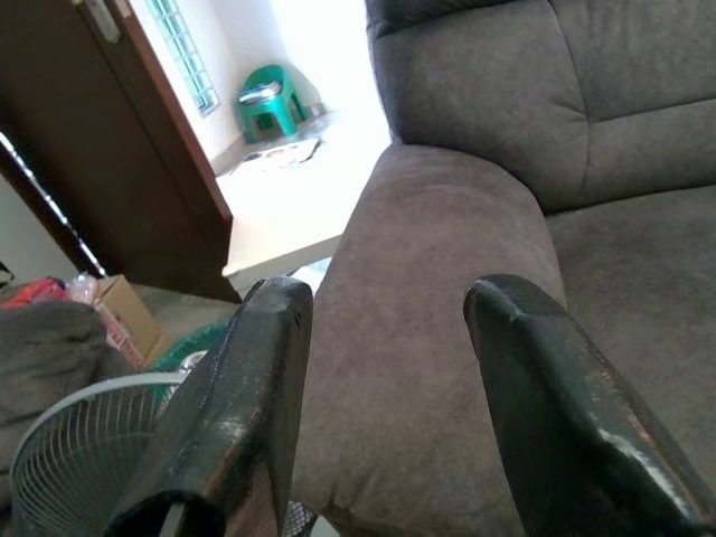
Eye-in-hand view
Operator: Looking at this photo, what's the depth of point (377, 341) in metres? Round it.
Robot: approximately 0.38 m
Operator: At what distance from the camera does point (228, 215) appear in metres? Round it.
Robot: approximately 1.28 m
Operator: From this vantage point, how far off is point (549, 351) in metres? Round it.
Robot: approximately 0.07 m
